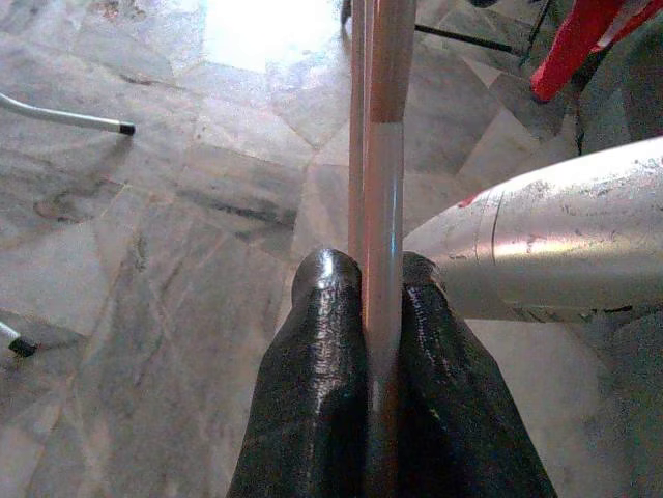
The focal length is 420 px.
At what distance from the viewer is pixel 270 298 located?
2.634 ft

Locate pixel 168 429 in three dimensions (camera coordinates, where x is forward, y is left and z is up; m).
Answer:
(0.675, 0.272, -0.295)

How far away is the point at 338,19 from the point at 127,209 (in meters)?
0.84

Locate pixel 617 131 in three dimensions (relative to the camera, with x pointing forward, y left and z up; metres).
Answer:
(0.914, -0.616, 0.253)

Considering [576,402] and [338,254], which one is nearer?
[338,254]

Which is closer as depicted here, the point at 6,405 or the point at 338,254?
the point at 338,254

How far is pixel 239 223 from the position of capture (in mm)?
866

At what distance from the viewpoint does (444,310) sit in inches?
2.68

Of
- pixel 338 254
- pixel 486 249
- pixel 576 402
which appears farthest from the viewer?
pixel 576 402

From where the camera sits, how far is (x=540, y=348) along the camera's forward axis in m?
0.87

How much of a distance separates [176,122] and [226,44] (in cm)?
30.5

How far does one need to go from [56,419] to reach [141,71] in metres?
0.79

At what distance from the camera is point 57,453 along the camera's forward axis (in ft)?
2.09

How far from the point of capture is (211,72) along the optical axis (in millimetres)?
1056

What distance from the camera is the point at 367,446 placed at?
0.06 m

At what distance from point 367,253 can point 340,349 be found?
0.052 feet

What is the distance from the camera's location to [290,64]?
3.655 feet

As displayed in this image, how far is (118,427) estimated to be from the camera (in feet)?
2.19

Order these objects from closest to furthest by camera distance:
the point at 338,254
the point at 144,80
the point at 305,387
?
the point at 305,387, the point at 338,254, the point at 144,80

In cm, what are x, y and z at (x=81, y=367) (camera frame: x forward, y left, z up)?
(69.8, 42.8, -20.3)

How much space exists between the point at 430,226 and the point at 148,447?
0.60m

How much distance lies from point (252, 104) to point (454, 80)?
58.2 cm

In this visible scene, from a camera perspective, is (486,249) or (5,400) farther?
(5,400)
